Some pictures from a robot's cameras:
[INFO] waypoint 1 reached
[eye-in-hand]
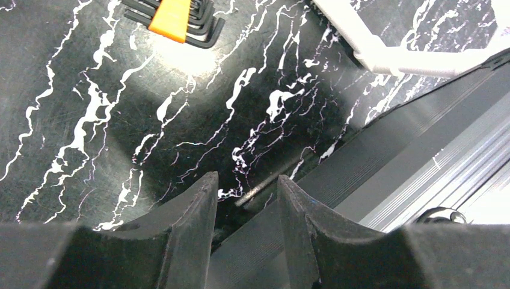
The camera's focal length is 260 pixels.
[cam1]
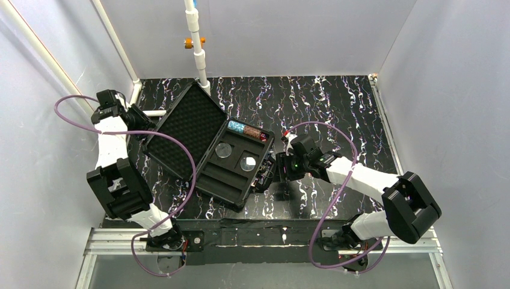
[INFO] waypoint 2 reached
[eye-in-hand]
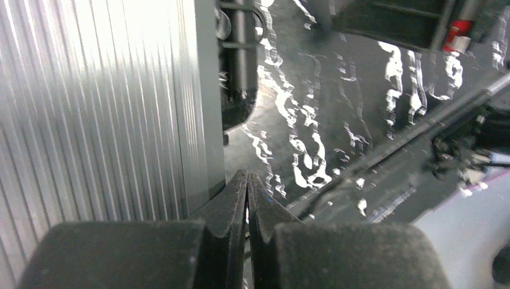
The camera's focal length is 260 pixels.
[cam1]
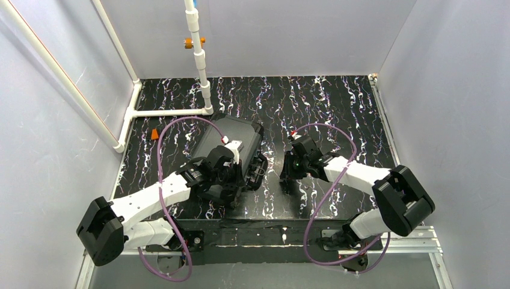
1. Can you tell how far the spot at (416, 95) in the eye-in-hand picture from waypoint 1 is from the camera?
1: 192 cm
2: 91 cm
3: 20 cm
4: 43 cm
4
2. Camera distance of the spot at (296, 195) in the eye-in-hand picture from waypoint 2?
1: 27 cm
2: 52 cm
1
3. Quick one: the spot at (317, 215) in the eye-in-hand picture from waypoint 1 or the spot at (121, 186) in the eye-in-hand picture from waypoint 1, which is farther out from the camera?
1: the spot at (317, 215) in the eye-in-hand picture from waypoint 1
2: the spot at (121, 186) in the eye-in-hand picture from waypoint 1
2
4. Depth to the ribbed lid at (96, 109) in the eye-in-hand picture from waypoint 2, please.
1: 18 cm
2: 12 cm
2
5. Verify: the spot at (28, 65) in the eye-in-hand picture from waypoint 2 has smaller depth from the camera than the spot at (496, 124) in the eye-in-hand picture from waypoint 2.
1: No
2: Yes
2
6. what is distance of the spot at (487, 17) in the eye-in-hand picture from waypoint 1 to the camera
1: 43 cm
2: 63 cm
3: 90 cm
1
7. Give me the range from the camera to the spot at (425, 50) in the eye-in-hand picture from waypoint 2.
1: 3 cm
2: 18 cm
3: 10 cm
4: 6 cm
2
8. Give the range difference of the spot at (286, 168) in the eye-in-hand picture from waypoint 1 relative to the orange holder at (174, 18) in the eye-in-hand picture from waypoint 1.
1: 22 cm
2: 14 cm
2
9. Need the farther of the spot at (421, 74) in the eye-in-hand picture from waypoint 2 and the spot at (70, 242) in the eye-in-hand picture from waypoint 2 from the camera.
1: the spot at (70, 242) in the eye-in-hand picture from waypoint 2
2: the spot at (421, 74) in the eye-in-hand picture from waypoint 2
2
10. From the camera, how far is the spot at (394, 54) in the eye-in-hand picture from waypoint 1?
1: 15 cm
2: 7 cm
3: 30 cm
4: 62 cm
3
